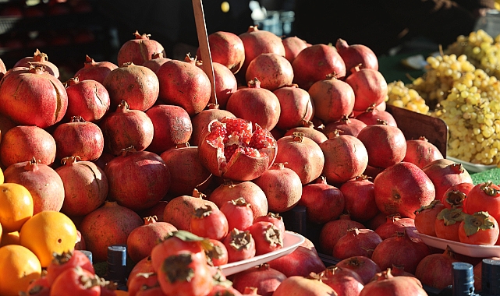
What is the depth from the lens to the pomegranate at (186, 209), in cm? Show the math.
Edge pixels: (164, 221), (203, 194)
Real size parallel to the image plane ≈ 6.6 cm
Size in the image = √((203 − 164)² + (221 − 194)²) = 47 px
Focal length ≈ 1270 px
Distance from the camera = focal length × real size ÷ size in the image = 1270 × 6.6 ÷ 47 = 178.3 cm
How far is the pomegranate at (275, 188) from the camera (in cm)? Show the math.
Edge pixels: (271, 167), (292, 208)
Real size parallel to the image plane ≈ 6.7 cm
Size in the image = √((292 − 271)² + (208 − 167)²) = 46 px
Distance from the camera = focal length × real size ÷ size in the image = 1270 × 6.7 ÷ 46 = 185.0 cm
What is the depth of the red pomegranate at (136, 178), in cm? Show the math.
Edge pixels: (104, 172), (169, 172)
Real size parallel to the image plane ≈ 9.2 cm
Size in the image = 169 − 104 = 65 px
Distance from the camera = focal length × real size ÷ size in the image = 1270 × 9.2 ÷ 65 = 179.8 cm
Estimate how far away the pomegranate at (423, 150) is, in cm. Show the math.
Edge pixels: (404, 158), (443, 158)
Real size parallel to the image plane ≈ 6.3 cm
Size in the image = 443 − 404 = 39 px
Distance from the camera = focal length × real size ÷ size in the image = 1270 × 6.3 ÷ 39 = 205.2 cm
